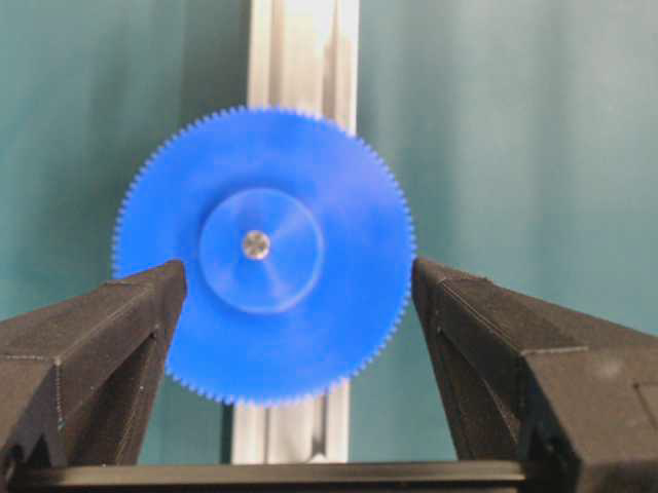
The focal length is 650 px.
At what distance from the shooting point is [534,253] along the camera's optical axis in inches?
14.74

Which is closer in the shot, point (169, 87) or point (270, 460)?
point (270, 460)

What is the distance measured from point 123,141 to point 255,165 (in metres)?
0.10

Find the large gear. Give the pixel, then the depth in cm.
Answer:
(264, 271), 31.1 cm

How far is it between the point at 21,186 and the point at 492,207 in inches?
10.81

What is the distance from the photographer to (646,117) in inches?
15.13

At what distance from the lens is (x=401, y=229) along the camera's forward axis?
1.058 feet

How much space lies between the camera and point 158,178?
327 millimetres

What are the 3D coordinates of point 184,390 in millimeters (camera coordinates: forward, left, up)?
(364, 73, -83)

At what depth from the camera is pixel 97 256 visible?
1.230ft

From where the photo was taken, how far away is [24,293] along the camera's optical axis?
37.3cm

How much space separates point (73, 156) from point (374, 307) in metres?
0.20

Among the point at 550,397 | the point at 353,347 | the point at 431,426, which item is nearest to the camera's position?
the point at 550,397

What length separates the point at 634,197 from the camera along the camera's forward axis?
378 millimetres

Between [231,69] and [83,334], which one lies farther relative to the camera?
[231,69]

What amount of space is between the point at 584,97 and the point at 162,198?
25.1cm

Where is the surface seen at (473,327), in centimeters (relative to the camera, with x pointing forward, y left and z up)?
(11.6, -2.8, -1.5)

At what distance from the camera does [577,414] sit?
0.09m
